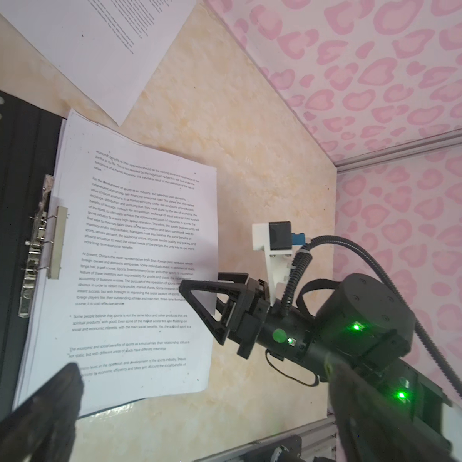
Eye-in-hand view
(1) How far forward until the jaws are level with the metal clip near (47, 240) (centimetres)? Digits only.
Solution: 16.9
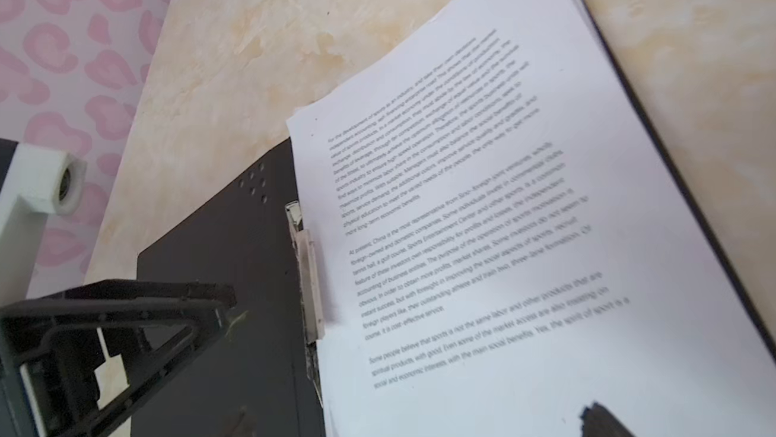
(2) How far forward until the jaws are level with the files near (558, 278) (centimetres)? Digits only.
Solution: 9.3
